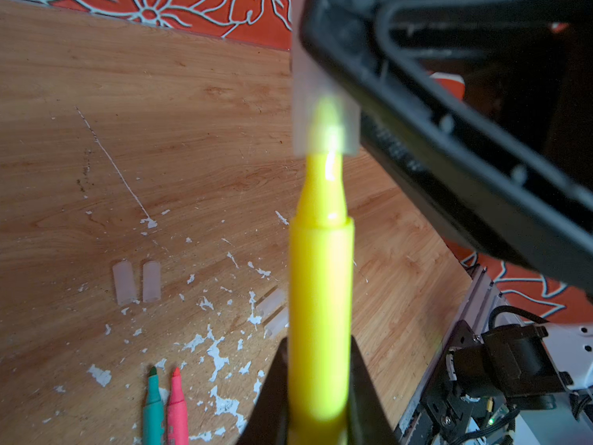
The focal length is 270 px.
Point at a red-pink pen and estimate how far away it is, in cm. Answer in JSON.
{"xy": [178, 429], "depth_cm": 22.2}
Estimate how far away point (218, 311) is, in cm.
29.7
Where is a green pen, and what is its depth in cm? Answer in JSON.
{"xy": [154, 406], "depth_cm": 22.2}
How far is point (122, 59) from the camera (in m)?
0.412
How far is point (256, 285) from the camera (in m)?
0.335
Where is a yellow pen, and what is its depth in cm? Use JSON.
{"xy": [310, 225], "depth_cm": 5.4}
